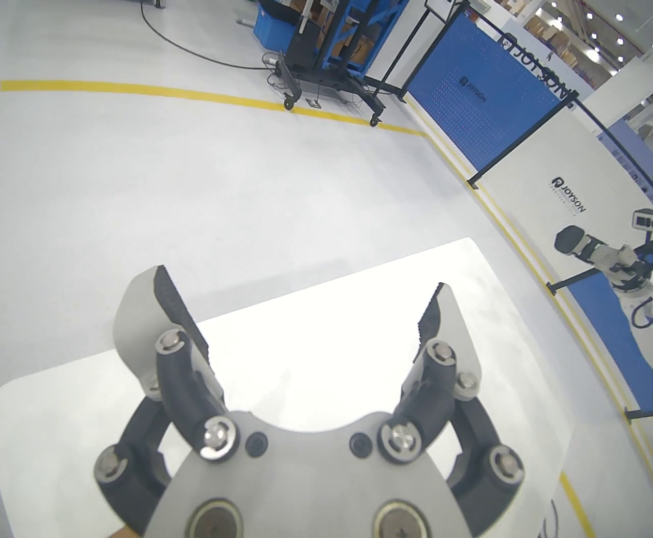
Q: I'd like the distance from the camera to pixel 197,189. (in feet) No need to be exact.
A: 4ft
Q: I'd like the distance from the camera to pixel 436,27. (in feet) No need to be exact.
A: 8ft
Q: I'd like the distance from the camera to pixel 550,100. (in feet) No need to be exact.
A: 7ft
